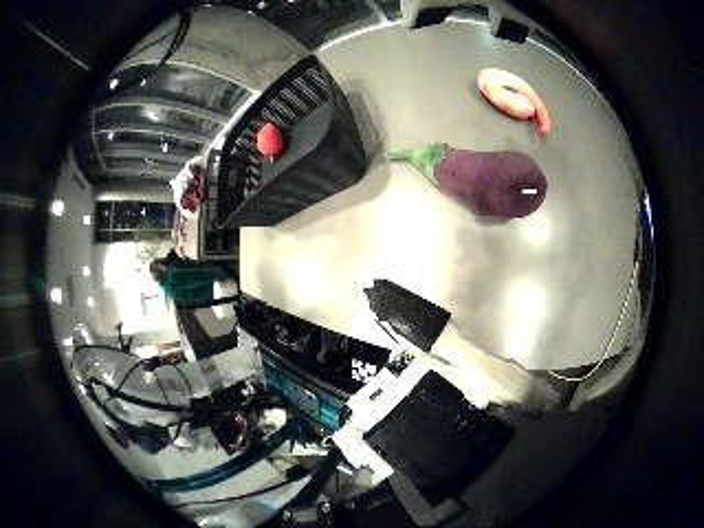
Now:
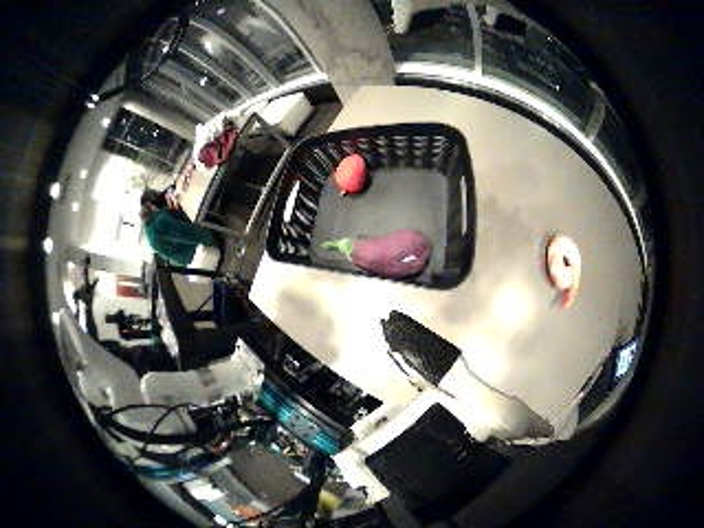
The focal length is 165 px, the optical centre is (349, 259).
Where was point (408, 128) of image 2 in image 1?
[282, 81]
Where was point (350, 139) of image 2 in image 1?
[255, 115]
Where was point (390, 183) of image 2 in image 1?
[301, 130]
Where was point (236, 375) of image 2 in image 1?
[237, 359]
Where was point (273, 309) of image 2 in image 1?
[256, 288]
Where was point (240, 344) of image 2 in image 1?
[239, 331]
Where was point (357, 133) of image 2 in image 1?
[255, 108]
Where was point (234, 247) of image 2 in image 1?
hidden
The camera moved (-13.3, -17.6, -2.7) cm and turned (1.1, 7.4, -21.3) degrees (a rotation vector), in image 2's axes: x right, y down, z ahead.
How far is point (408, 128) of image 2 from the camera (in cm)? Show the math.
Same point in image 1: (282, 81)
Lens distortion: too large to triangulate
Depth by eye ≈ 24.8 cm
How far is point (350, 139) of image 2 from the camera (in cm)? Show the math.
Same point in image 1: (255, 115)
Lens distortion: too large to triangulate
Depth by eye ≈ 31.3 cm
